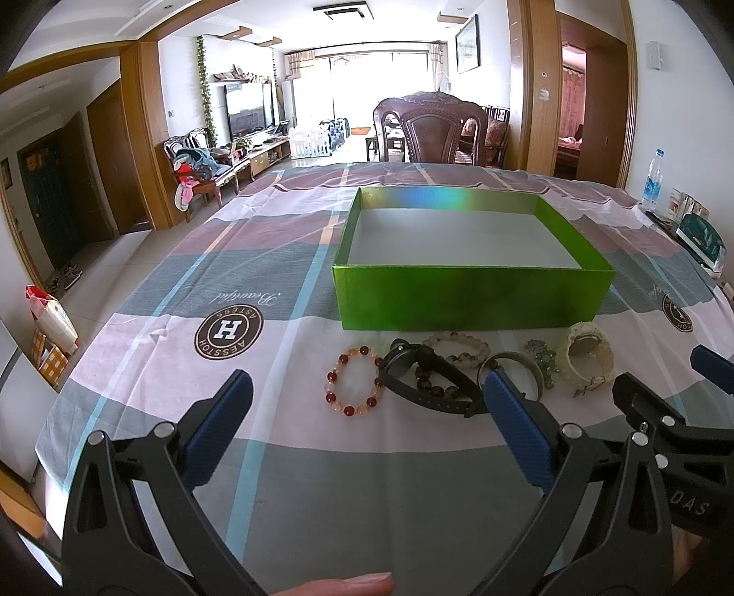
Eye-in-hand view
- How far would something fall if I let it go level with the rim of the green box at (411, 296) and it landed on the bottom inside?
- around 6.8 centimetres
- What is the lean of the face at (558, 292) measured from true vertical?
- around 1°
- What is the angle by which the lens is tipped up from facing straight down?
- around 50°
